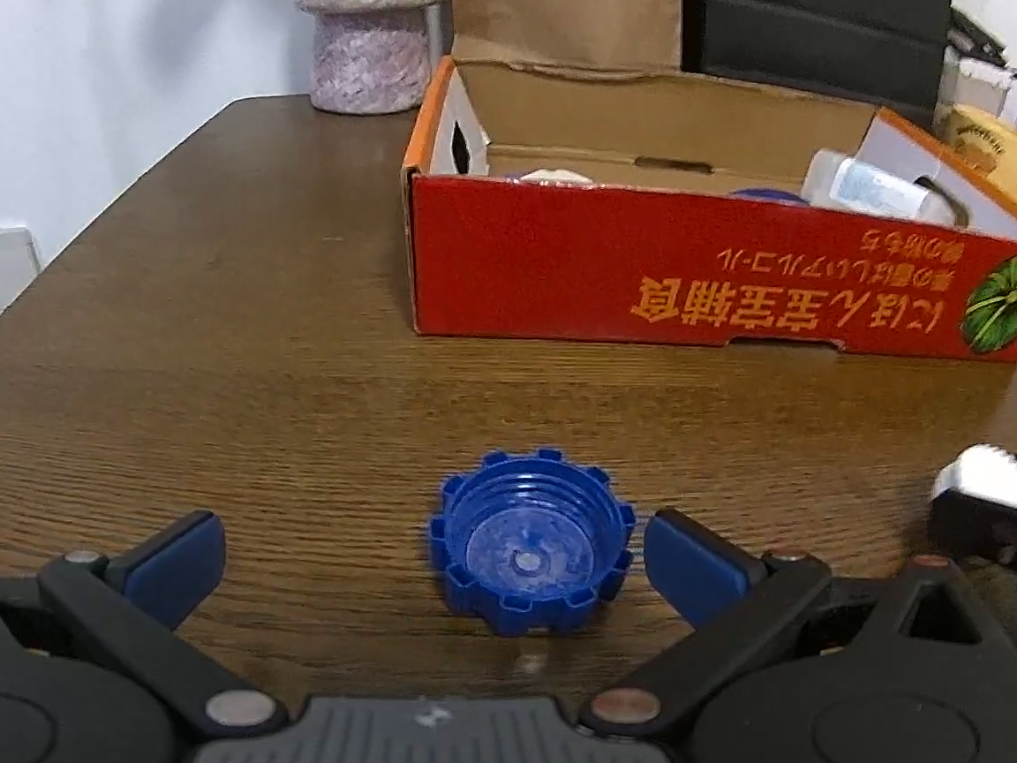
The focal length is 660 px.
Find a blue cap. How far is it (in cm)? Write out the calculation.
Position in the image: (530, 539)
Edges: (429, 546), (628, 538)
Size in pixels = √((628 − 429)² + (546 − 538)²) = 199 px
Real size ≈ 5.2 cm
Depth = focal length × real size ÷ size in pixels = 660 × 5.2 ÷ 199 = 17.2 cm
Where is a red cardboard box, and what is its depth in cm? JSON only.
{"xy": [652, 252], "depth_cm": 23.8}
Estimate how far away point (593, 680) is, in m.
0.151
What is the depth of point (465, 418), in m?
0.234
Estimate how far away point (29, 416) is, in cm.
23.3
